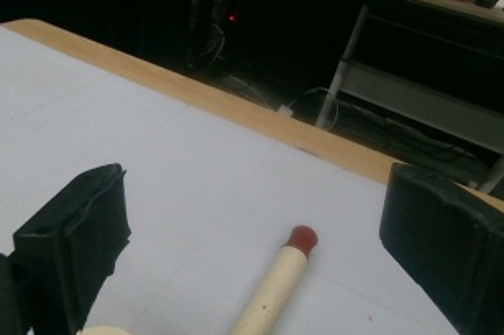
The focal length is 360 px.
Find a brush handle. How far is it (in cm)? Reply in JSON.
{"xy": [263, 299], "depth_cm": 22.5}
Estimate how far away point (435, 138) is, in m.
1.759
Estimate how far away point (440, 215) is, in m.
0.078
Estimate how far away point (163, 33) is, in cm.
154.6
